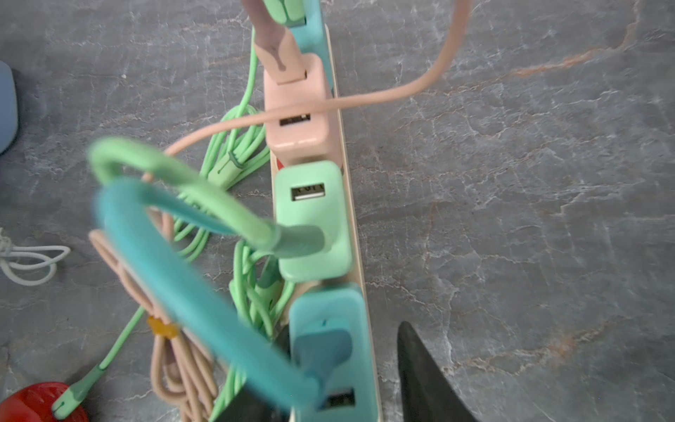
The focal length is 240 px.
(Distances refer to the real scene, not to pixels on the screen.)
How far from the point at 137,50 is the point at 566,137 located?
13.58 inches

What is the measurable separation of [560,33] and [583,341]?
0.195 m

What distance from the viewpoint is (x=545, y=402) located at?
12.8cm

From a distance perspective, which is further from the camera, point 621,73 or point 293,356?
point 621,73

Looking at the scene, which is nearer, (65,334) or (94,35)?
(65,334)

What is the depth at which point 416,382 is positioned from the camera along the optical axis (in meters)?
0.070

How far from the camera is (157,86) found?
199mm

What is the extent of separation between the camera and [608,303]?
5.31 inches

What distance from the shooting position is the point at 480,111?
0.166 m

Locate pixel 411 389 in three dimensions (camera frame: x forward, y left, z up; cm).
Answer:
(7.6, -2.2, -5.5)

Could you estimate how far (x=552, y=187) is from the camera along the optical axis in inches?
5.95

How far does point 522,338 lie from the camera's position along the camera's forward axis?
0.136m

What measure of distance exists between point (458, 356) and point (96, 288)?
0.243 m

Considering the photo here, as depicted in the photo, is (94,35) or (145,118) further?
(94,35)

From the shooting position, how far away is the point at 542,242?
0.476 ft

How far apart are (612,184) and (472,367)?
0.137 metres

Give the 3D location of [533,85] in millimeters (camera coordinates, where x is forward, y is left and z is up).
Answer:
(167, -134, 78)

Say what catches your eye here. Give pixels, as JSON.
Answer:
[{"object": "teal charger", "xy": [335, 345]}]
